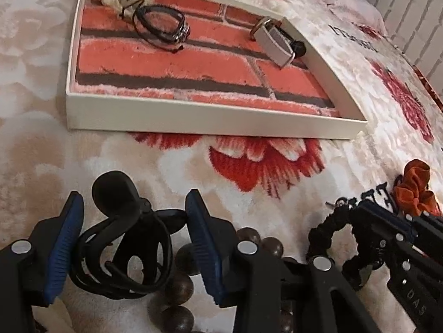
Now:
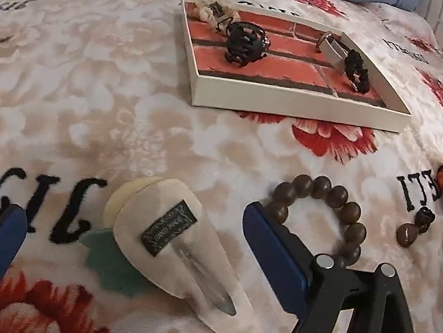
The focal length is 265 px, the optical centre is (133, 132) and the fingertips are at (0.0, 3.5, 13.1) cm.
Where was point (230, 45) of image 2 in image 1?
[136, 36]
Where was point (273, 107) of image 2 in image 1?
[181, 126]
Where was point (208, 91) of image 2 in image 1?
[85, 111]
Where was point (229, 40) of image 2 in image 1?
[135, 30]
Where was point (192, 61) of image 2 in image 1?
[71, 66]
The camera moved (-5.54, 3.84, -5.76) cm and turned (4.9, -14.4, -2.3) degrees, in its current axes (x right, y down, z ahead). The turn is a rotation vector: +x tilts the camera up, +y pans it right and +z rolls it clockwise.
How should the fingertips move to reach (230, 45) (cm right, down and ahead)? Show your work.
Match in image 1: (136, 36)
Lens distortion: too large to triangulate
Estimated depth ≈ 29.4 cm
Right of the camera ≈ 11.9 cm
Down from the camera ≈ -10.5 cm
Offset = (right, down, depth) - fingertips = (11.9, -10.5, 29.4) - (0.0, 3.5, 13.1) = (11.9, -14.0, 16.3) cm
Between the fingers? no
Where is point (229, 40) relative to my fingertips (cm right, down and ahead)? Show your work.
Match in image 1: (135, 30)
Lens distortion: too large to triangulate
Estimated depth ≈ 29.7 cm
Right of the camera ≈ 11.8 cm
Down from the camera ≈ -11.2 cm
Offset = (right, down, depth) - fingertips = (11.8, -11.2, 29.7) - (0.0, 3.5, 13.1) = (11.8, -14.7, 16.6) cm
Between the fingers? no
